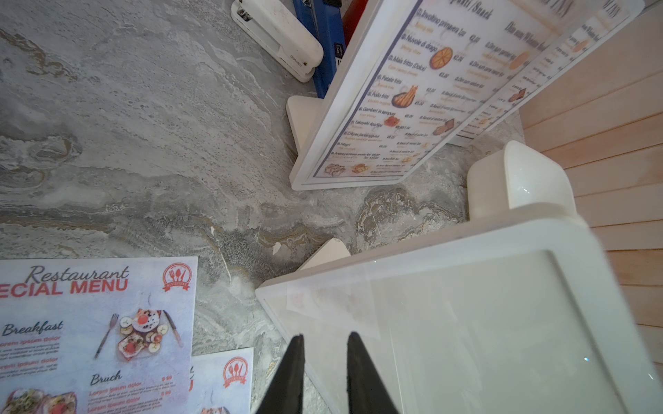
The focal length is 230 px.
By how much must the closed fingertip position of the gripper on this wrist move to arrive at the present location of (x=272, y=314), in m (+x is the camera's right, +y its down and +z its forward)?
(-0.048, 0.037, 0.116)

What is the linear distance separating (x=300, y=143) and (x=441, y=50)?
0.492ft

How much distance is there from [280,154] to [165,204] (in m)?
0.116

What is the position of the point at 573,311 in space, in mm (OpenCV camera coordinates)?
(79, 30, 74)

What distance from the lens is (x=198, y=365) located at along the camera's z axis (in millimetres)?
190

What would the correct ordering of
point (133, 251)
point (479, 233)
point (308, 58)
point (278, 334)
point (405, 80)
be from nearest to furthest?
point (479, 233), point (405, 80), point (133, 251), point (278, 334), point (308, 58)

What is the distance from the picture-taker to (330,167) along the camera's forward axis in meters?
0.231

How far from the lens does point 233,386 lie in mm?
198

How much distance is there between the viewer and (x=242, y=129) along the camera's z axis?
0.240 metres

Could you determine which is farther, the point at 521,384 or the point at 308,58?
the point at 308,58

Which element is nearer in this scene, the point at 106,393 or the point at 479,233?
the point at 479,233

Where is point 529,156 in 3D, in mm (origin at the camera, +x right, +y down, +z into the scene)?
(344, -88, 392)

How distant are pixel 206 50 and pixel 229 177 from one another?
0.416ft

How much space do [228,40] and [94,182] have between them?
7.18 inches

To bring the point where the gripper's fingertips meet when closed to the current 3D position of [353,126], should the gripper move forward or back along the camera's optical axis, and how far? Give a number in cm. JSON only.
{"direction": "forward", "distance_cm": 8.9}

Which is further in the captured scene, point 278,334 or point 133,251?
point 278,334

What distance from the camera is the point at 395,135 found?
0.703 ft

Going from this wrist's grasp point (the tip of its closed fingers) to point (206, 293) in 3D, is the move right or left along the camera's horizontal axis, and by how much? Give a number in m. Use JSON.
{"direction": "left", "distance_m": 0.103}

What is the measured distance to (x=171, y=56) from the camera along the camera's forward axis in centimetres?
22.0

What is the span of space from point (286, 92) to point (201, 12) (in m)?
0.109

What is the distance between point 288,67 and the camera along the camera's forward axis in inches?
10.60

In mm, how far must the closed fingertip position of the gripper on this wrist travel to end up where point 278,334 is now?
148

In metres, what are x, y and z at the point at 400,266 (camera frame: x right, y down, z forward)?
(0.034, 0.023, 0.106)

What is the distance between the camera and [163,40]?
22.0cm

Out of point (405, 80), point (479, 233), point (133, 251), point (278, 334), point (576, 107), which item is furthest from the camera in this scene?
point (576, 107)

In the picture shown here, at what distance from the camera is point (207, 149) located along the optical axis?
221 millimetres

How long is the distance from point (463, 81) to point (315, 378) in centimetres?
27.0
